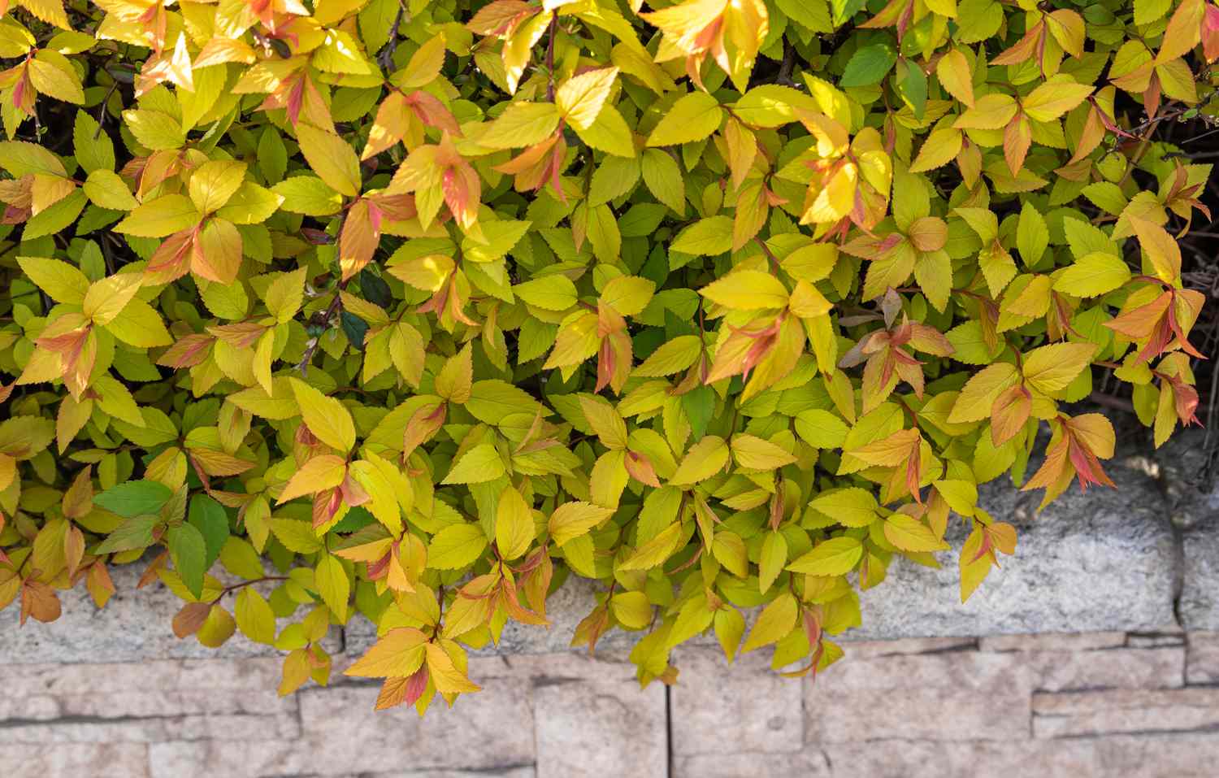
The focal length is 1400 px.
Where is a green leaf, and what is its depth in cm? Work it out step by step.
Position in the image: (1094, 275)
Edges: (1055, 285), (1128, 267)
Size in the image = √((1128 - 1055)² + (285 - 267)²) = 75 px
True size ≈ 3.0 cm
Distance = focal length · true size / size in the image = 1400 · 3.0 / 75 = 56.0 cm
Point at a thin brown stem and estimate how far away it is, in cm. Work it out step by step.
Position in the image: (551, 56)
Edges: (548, 102), (553, 11)
Size in the image = √((553 - 548)² + (102 - 11)²) = 91 px
True size ≈ 3.3 cm
Distance = focal length · true size / size in the image = 1400 · 3.3 / 91 = 50.8 cm
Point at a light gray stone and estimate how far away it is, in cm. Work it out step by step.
Position in the image: (1045, 568)
Edges: (855, 631), (1173, 539)
Size in the image = √((1173 - 855)² + (631 - 539)²) = 331 px
True size ≈ 16.7 cm
Distance = focal length · true size / size in the image = 1400 · 16.7 / 331 = 70.6 cm
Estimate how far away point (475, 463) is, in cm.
56.3
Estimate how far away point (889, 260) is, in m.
0.566
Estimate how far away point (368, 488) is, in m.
0.532
